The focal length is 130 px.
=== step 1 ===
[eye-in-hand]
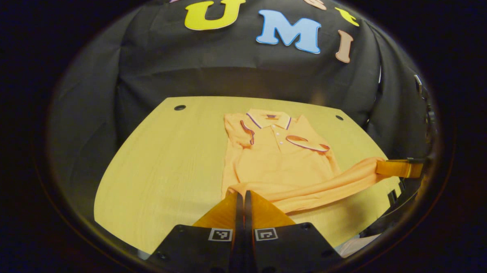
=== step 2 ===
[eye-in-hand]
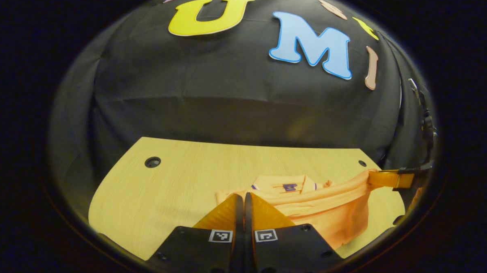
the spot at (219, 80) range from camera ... 394 mm
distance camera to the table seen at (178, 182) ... 298 mm
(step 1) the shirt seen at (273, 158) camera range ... 352 mm
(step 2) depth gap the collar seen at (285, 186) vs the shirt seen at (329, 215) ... 112 mm
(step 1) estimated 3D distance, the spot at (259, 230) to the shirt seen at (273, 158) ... 296 mm
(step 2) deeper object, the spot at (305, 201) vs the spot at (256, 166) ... the spot at (256, 166)
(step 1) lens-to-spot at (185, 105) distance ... 621 mm
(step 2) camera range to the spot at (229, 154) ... 451 mm
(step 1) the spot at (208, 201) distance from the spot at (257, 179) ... 127 mm
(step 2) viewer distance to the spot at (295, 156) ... 470 mm
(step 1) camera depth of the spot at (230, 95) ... 725 mm
